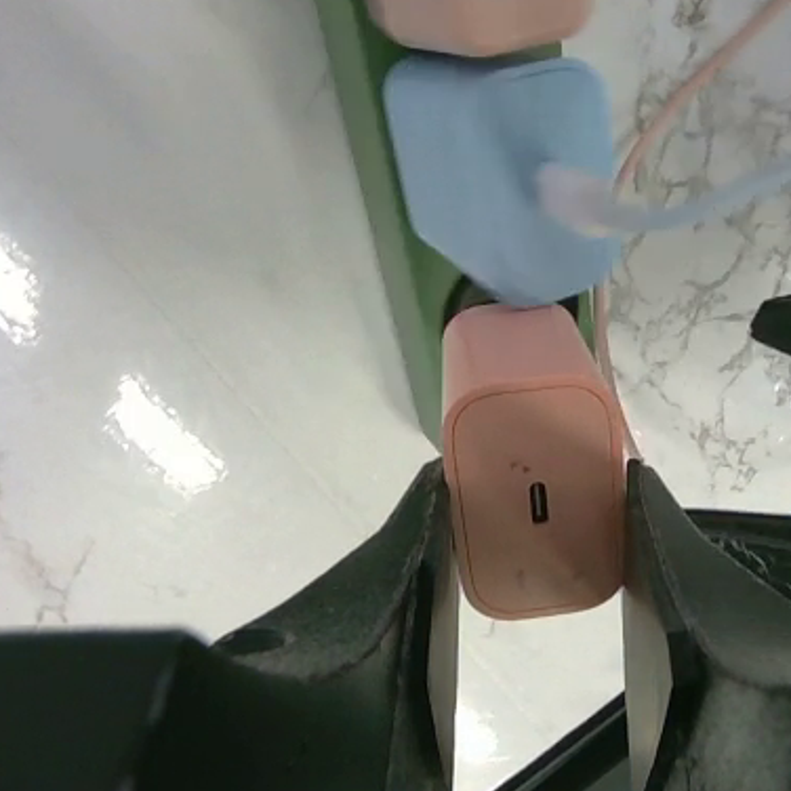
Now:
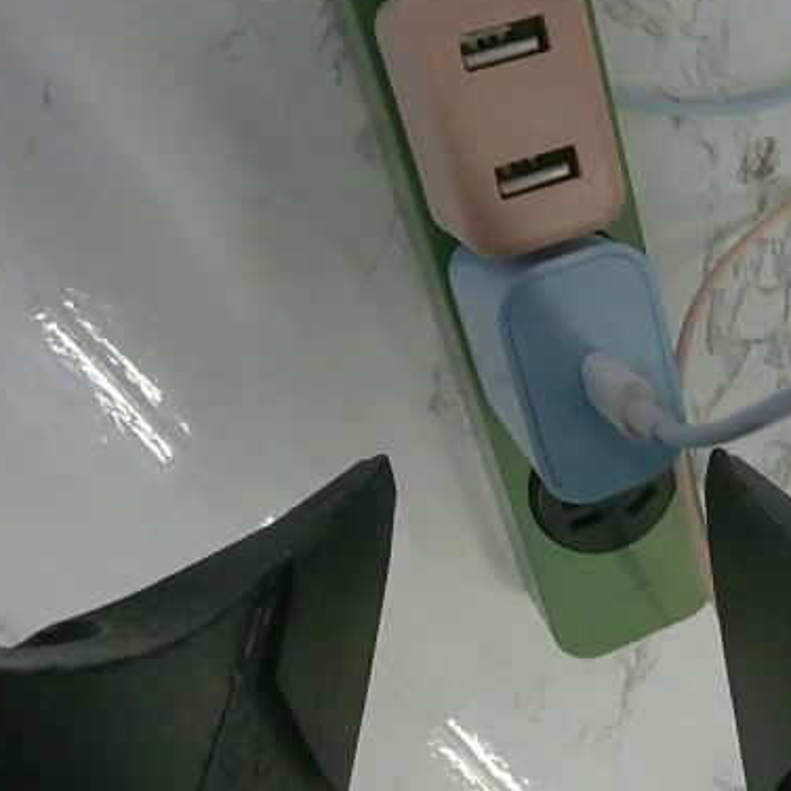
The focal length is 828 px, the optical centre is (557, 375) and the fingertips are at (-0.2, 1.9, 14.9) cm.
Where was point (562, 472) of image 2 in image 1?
[509, 273]
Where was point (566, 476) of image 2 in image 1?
[512, 277]
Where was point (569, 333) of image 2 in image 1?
[528, 140]
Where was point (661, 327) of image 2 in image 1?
[609, 148]
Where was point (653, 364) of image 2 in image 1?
[602, 177]
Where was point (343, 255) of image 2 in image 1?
[263, 81]
